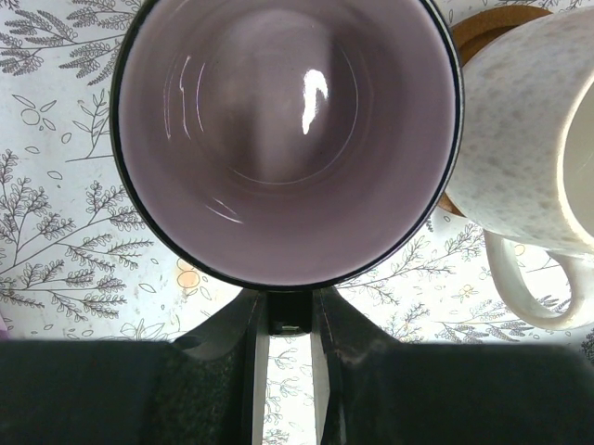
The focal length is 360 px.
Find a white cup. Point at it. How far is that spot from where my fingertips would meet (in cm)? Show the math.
Where the fingertips would meet: at (289, 272), depth ≈ 14.9 cm
White cup: at (522, 181), depth ≈ 12.1 cm
Ahead = object depth − fingertip depth = 12.1 − 14.9 = -2.8 cm
Right of the fingertips ≈ 8.0 cm
Down from the fingertips ≈ -3.4 cm
Total distance = √(ahead² + right² + down²) = √((-2.8)² + 8.0² + (-3.4)²) = 9.1 cm
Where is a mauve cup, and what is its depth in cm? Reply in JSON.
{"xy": [288, 130], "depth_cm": 12.6}
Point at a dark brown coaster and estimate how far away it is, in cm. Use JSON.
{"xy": [481, 28], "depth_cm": 17.7}
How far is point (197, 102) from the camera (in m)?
0.113
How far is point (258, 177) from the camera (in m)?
0.129
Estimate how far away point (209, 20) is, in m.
0.099
